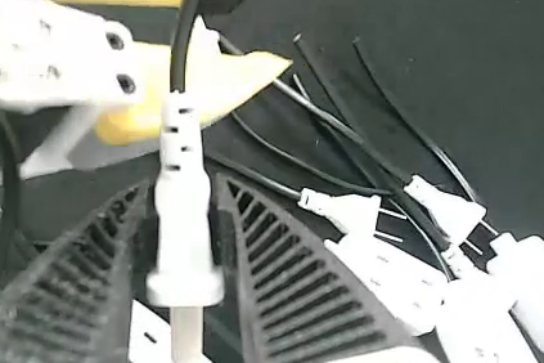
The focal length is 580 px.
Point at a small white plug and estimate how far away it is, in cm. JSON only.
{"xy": [184, 283], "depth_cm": 11.6}
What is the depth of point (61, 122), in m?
0.123
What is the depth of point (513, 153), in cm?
33.3
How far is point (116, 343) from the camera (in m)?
0.093
